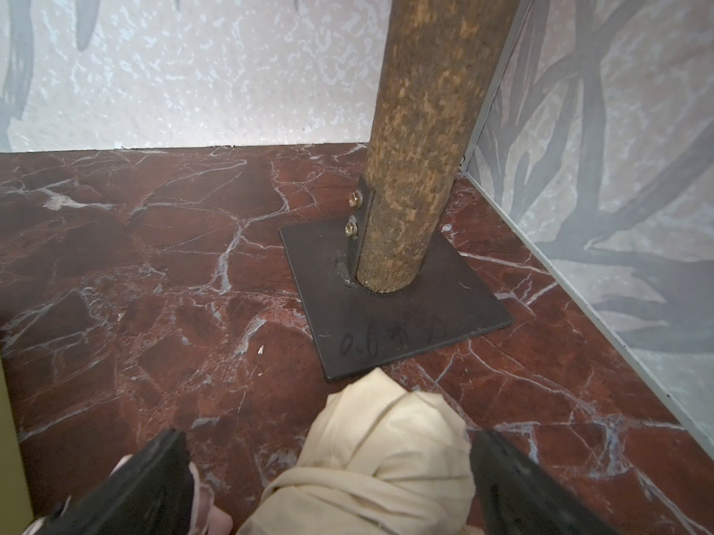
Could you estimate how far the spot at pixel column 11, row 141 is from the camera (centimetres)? 33.0 centimetres, roughly.
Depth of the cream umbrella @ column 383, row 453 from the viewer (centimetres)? It's roughly 10.7 centimetres from the lens.
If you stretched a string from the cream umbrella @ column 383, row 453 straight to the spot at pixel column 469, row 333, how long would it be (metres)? Approximately 0.134 metres.
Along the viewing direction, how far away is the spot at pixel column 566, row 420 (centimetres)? Roughly 19.2 centimetres from the viewpoint.
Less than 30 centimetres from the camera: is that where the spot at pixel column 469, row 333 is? yes
